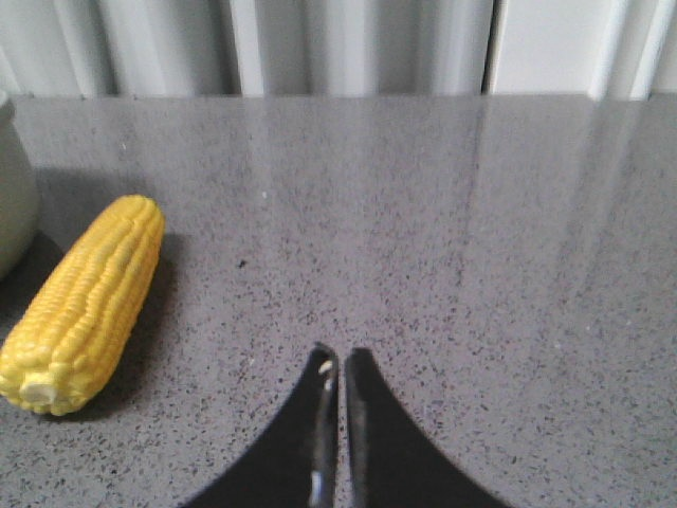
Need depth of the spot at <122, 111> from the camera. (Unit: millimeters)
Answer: roughly 618 mm
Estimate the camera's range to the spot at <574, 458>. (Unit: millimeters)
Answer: roughly 239 mm
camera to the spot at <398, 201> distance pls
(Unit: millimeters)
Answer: roughly 436 mm
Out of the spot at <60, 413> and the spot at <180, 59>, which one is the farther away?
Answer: the spot at <180, 59>
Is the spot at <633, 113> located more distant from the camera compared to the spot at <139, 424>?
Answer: yes
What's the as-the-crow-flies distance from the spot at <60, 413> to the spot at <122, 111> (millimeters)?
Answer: roughly 456 mm
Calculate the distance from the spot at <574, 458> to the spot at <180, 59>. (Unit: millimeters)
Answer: roughly 595 mm
